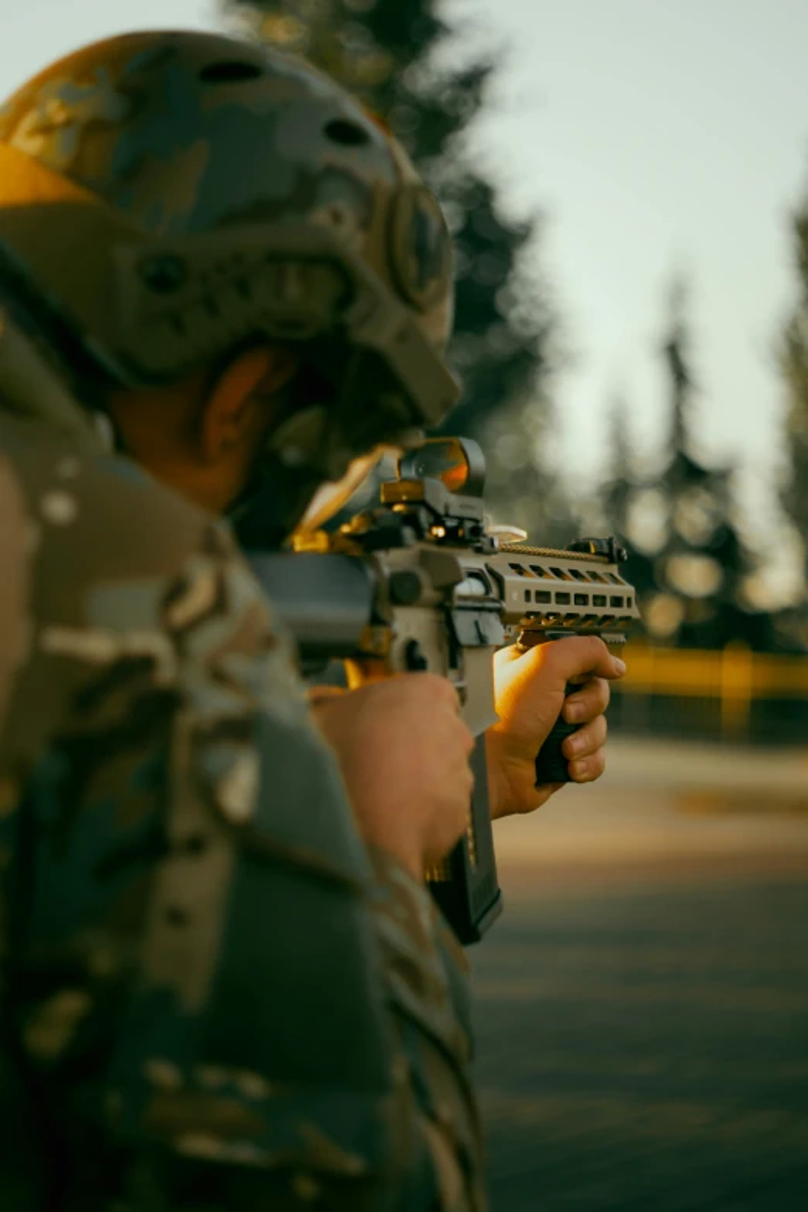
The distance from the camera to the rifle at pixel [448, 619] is 71.5 in.
